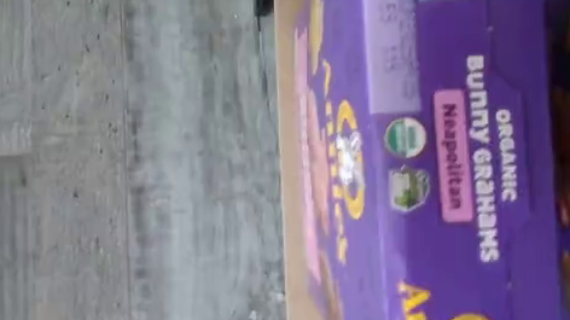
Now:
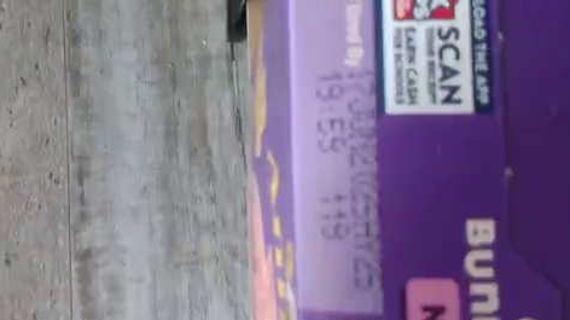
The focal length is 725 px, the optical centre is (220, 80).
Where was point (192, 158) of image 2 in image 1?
[226, 112]
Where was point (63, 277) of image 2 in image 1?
[120, 208]
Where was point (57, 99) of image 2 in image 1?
[115, 63]
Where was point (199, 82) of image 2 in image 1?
[232, 50]
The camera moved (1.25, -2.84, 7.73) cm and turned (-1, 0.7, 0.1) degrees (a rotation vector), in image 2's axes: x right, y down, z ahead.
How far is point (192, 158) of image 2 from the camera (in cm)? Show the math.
Same point in image 1: (226, 112)
Lens distortion: small
Corrected for the turn = (226, 112) rotated by (1, -0.7, -0.1) degrees = (217, 99)
Disparity in y = 99 − 158 = -59 px
Pixels from centre = 99 − 80 = 19 px
Depth = (focal length × move down − pixels from centre × move ahead) ÷ disparity = (725 × (-2.84) − 19 × 7.73) ÷ (-59) = (-2059 − 146.87) ÷ (-59) = -2205.87 ÷ (-59) = 37.4 cm
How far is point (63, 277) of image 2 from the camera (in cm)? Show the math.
Same point in image 1: (120, 208)
Lens distortion: small
Corrected for the turn = (120, 208) rotated by (1, -0.7, -0.1) degrees = (111, 195)
Disparity in y = 195 − 277 = -82 px
Pixels from centre = 195 − 80 = 115 px
Depth = (focal length × move down − pixels from centre × move ahead) ÷ disparity = (725 × (-2.84) − 115 × 7.73) ÷ (-82) = (-2059 − 888.95) ÷ (-82) = -2947.95 ÷ (-82) = 36.0 cm
